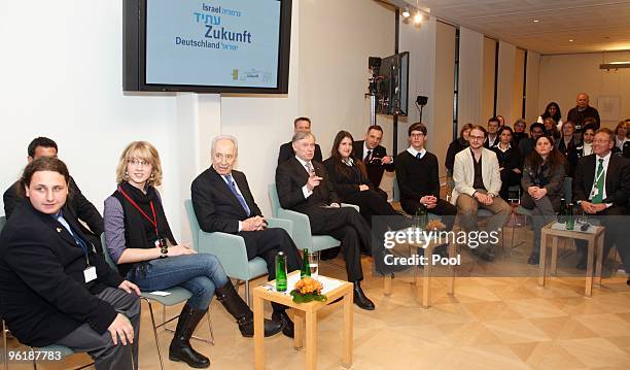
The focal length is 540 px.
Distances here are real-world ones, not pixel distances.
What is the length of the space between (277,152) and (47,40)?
2.52m

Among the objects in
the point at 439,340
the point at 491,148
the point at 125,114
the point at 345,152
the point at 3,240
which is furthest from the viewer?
the point at 491,148

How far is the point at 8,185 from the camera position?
3.71 meters

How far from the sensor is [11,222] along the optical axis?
94.7 inches

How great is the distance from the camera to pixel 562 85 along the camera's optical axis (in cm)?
1586

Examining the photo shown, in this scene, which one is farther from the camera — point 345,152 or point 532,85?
point 532,85

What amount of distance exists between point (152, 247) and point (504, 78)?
39.4ft

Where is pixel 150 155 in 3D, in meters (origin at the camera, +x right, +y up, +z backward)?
(-1.00, 0.18, -3.30)

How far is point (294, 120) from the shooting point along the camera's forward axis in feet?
19.1

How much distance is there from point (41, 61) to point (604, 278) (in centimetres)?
509

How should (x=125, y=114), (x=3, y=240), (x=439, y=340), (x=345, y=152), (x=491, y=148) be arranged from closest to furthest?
(x=3, y=240), (x=439, y=340), (x=125, y=114), (x=345, y=152), (x=491, y=148)

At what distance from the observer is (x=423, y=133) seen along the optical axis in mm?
5582

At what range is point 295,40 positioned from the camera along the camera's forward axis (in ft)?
18.9

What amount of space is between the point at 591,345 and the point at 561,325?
35 centimetres

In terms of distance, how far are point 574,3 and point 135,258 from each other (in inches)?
306

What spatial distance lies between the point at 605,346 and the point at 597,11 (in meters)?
7.18

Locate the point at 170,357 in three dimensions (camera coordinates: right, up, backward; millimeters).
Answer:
(-905, -1076, -3402)

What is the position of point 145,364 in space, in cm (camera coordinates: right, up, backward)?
(-104, -110, -334)

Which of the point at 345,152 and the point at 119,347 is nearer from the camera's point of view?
the point at 119,347

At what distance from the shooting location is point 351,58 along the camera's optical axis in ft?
24.7

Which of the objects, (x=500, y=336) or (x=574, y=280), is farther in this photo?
(x=574, y=280)

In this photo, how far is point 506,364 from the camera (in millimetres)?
3340

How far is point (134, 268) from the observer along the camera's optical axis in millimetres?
3238
